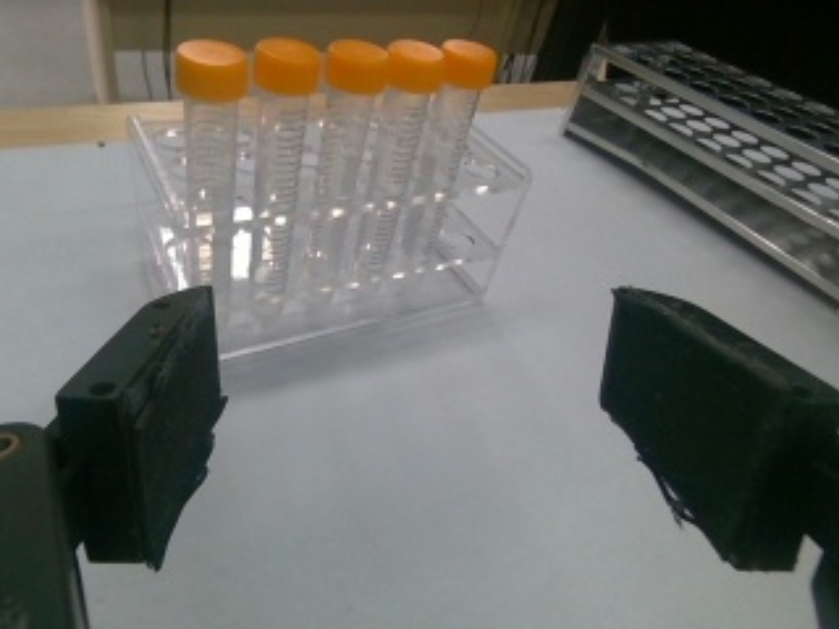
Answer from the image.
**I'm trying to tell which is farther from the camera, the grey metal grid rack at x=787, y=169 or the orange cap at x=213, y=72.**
The grey metal grid rack.

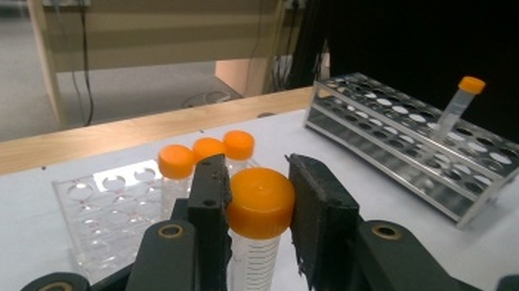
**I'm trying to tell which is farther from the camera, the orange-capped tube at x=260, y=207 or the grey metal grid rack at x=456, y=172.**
The grey metal grid rack.

